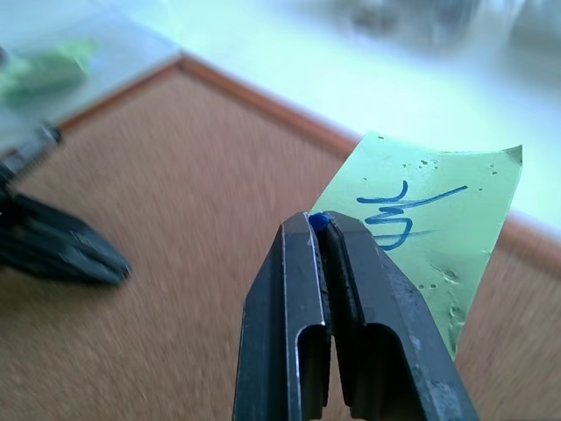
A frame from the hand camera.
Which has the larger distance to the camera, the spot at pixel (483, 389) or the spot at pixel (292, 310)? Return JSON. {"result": "spot at pixel (483, 389)"}
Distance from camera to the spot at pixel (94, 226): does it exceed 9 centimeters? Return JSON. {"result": true}
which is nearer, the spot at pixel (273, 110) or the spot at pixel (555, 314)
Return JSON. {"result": "spot at pixel (555, 314)"}
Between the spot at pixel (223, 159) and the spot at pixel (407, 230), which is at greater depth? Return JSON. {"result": "spot at pixel (223, 159)"}
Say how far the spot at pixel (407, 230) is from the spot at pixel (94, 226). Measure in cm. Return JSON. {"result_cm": 18.9}
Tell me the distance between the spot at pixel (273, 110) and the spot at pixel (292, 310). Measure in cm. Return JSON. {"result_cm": 23.9}
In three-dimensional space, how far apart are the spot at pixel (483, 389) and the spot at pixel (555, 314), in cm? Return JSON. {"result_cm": 5.4}
